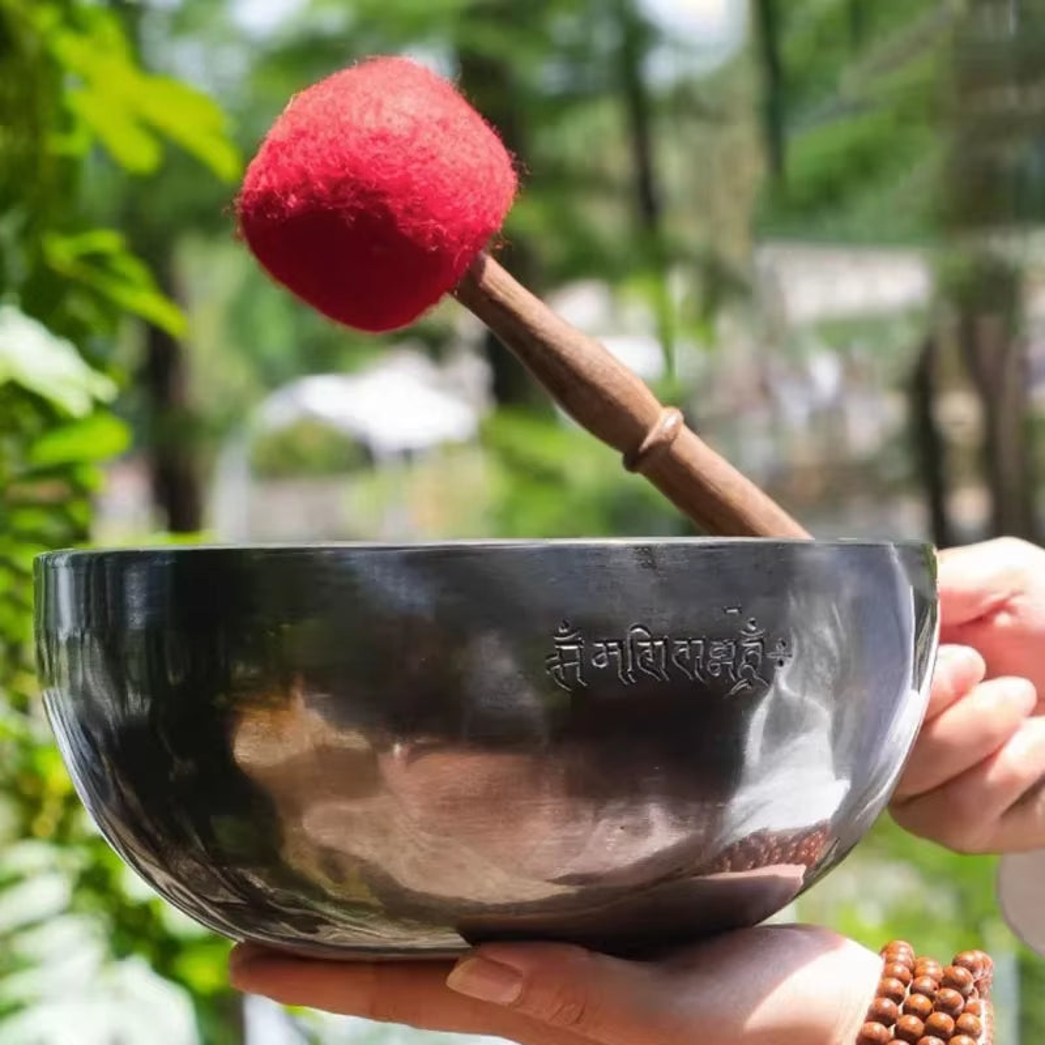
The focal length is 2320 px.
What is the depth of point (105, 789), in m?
0.540
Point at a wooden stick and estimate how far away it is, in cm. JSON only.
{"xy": [622, 409], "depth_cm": 58.4}
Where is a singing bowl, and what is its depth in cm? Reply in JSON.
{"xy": [487, 728], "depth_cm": 50.0}
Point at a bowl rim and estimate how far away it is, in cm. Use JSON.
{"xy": [447, 542], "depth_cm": 50.6}
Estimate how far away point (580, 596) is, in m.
0.501
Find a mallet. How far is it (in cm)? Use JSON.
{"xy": [426, 238], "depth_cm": 54.1}
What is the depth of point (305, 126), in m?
0.551
